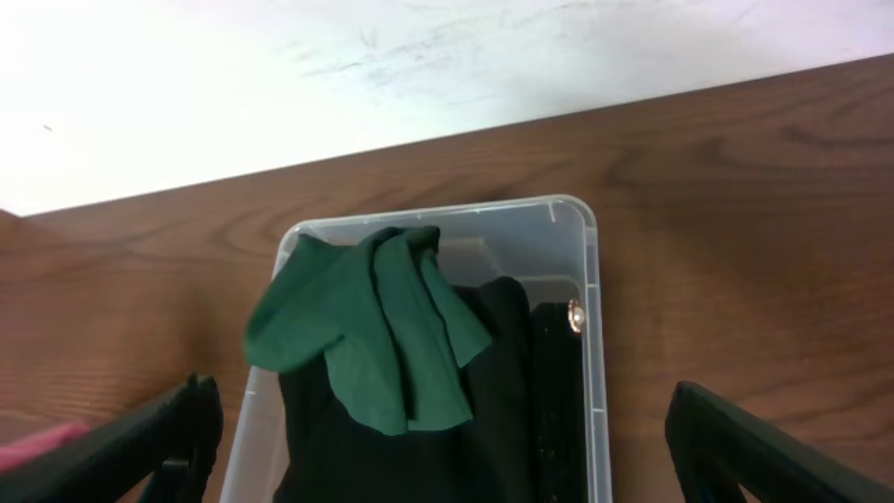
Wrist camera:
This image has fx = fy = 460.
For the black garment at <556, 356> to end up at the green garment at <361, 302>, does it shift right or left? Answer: left
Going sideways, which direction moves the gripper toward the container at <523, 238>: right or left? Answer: right
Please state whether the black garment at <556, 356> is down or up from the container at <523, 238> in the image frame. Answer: down
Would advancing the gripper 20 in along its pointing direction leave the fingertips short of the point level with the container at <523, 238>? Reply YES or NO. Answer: NO
